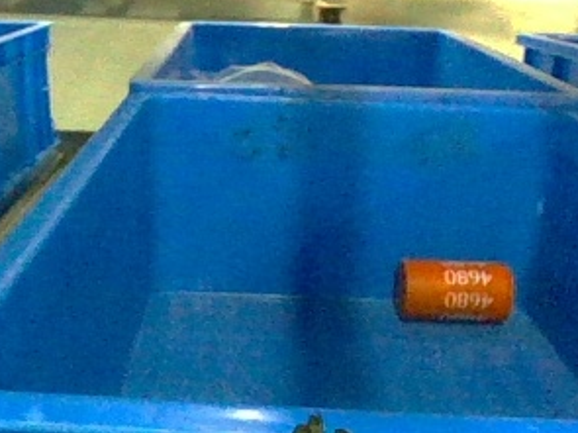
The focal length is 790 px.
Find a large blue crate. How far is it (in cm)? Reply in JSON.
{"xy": [473, 69], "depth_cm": 85.8}
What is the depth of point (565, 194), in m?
0.547
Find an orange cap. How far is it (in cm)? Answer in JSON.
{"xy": [473, 292], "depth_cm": 56.5}
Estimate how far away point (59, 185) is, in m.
0.365
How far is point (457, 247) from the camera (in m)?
0.598
